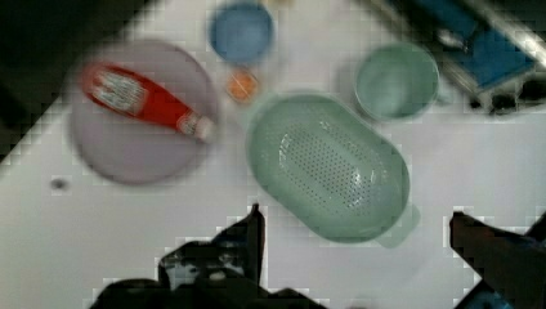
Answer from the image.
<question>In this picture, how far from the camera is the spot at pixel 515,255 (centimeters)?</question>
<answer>Its depth is about 12.7 cm.</answer>
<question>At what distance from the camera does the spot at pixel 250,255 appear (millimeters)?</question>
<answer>About 118 mm from the camera.</answer>
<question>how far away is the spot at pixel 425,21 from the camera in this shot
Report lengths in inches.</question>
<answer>Looks like 24.1 in.</answer>
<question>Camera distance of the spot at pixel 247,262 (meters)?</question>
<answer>The depth is 0.114 m.</answer>
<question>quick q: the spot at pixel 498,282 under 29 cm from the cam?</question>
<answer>yep</answer>
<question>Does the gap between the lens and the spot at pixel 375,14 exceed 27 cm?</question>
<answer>yep</answer>
